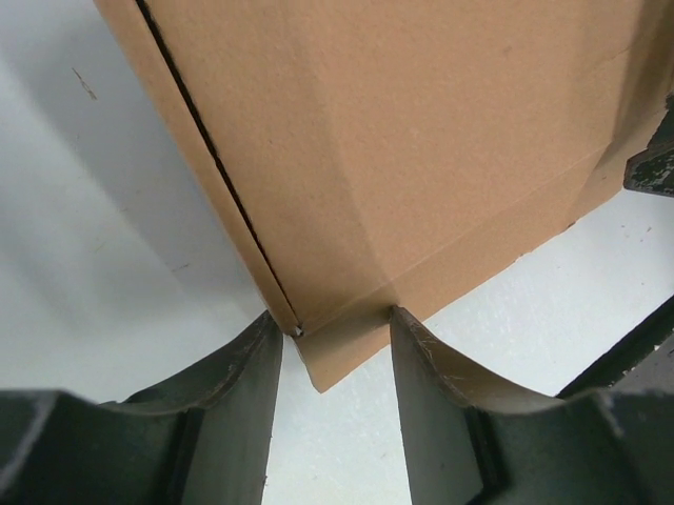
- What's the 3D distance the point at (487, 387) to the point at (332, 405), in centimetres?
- 11.3cm
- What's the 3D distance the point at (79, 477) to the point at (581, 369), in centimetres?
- 27.0cm
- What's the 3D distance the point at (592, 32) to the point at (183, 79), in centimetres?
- 12.5cm
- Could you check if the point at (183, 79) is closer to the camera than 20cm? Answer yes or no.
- Yes
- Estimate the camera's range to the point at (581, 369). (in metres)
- 0.244m
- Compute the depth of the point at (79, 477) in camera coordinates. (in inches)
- 1.5in
